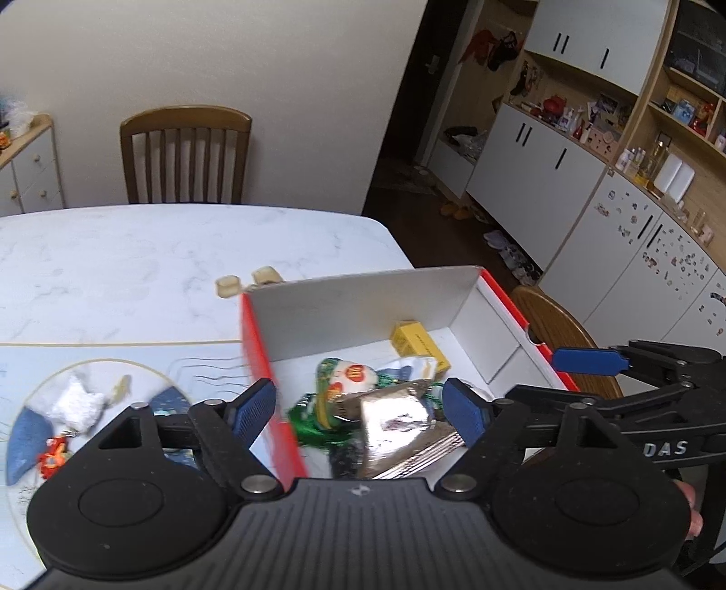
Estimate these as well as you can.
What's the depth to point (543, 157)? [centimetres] ~176.4 cm.
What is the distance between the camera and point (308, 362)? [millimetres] ~366 mm.
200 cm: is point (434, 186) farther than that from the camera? Yes.
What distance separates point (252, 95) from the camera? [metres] ~0.959 m.
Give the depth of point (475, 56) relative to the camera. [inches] ~86.8 in.
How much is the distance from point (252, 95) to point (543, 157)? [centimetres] ~173.2 cm.
